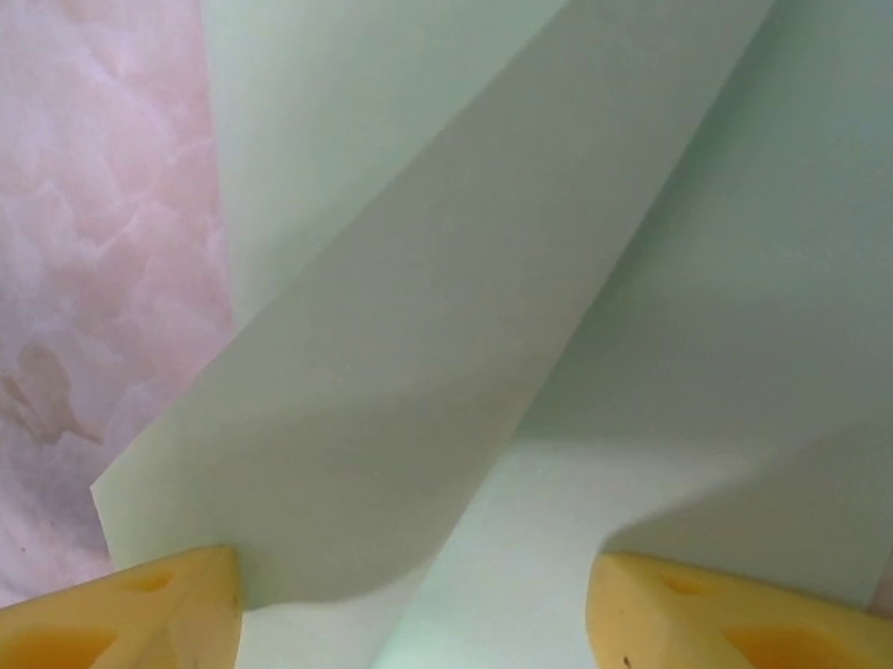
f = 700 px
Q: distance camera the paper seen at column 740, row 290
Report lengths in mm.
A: ~69 mm
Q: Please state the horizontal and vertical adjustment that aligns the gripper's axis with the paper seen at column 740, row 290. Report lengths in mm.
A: right 31 mm, up 45 mm
